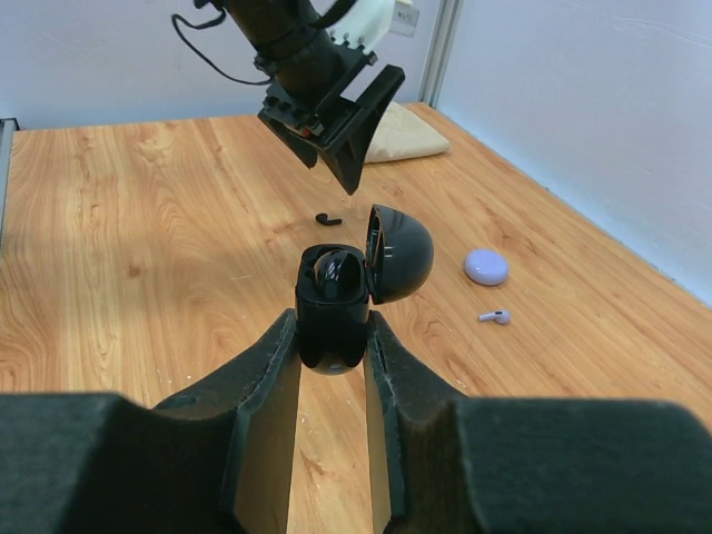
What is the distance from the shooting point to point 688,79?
506mm

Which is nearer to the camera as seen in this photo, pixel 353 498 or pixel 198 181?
pixel 353 498

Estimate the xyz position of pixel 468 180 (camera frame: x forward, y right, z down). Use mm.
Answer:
(667, 179, -129)

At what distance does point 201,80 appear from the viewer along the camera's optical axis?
69.7 centimetres

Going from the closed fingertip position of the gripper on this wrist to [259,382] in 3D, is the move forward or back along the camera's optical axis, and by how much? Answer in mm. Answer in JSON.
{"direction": "back", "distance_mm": 63}

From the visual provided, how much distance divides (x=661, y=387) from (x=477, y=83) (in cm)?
60.0

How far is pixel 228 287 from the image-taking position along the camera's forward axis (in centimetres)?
43.1

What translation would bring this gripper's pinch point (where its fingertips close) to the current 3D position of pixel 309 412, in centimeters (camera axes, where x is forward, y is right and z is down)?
(19.3, -2.8, 9.8)

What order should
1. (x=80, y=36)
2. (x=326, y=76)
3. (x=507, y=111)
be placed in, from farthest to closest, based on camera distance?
1. (x=507, y=111)
2. (x=80, y=36)
3. (x=326, y=76)

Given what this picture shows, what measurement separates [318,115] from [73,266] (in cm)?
28.6

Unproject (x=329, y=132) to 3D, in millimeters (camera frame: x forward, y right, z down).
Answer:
(369, -20, -112)

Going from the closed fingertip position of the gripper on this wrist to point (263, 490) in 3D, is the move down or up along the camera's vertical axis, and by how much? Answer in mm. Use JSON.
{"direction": "down", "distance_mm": 22}

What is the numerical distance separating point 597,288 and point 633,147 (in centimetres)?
21.7

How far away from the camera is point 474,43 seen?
785 millimetres

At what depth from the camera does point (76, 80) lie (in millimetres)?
622

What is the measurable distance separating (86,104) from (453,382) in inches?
25.85

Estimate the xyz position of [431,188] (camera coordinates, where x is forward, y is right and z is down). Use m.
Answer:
(0.634, 0.115, -0.111)

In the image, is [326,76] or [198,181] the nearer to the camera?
[326,76]

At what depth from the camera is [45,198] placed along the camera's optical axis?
0.50 metres

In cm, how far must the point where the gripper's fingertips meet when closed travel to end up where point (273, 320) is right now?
27.0

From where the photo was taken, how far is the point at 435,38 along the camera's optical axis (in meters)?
0.84

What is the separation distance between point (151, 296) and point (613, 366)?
1.484ft

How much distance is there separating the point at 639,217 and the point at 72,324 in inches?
26.92

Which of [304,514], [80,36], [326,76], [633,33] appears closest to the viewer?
[304,514]

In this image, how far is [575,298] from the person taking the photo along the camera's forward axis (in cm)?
49.1

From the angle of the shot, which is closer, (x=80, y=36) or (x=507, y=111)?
(x=80, y=36)

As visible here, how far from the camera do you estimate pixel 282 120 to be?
1.242 feet
